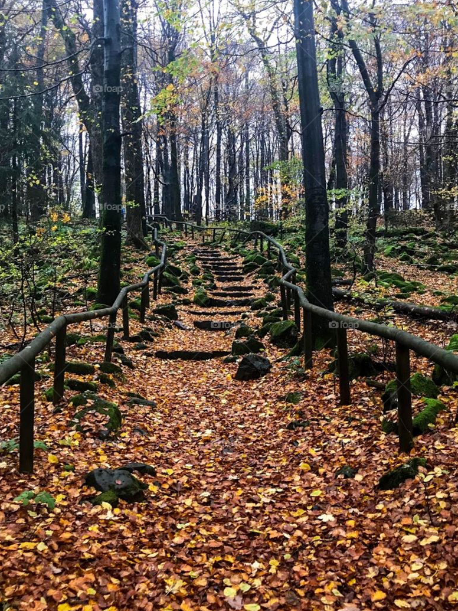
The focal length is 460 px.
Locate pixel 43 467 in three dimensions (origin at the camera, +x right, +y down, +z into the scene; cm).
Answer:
(-158, 137, 393)

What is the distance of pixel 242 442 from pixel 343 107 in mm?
13261

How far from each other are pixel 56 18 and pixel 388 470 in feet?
44.6

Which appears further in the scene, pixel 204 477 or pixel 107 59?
pixel 107 59

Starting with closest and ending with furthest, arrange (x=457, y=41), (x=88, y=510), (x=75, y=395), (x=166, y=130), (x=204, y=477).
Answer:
(x=88, y=510)
(x=204, y=477)
(x=75, y=395)
(x=457, y=41)
(x=166, y=130)

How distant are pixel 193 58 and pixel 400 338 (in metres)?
6.78

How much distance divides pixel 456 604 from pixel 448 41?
23139mm

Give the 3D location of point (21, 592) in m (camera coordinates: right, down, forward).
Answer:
(-1.13, 1.56, 2.54)

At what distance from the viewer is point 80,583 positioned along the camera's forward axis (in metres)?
2.74

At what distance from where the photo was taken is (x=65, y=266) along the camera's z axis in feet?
44.1

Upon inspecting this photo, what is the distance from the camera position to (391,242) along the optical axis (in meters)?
18.9

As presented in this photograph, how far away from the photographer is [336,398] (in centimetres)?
593

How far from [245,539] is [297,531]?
1.28 ft

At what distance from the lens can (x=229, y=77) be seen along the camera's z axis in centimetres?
3130

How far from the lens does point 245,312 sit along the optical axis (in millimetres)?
12174

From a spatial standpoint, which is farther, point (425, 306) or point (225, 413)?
point (425, 306)

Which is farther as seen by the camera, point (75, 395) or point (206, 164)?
point (206, 164)

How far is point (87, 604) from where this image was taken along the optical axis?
8.52 feet

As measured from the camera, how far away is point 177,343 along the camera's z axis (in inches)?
391

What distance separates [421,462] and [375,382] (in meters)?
2.01

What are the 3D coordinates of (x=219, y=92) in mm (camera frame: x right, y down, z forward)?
(-669, -15354, 32882)

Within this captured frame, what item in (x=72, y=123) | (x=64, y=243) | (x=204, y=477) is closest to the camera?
(x=204, y=477)

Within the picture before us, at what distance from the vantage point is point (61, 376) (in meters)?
5.29
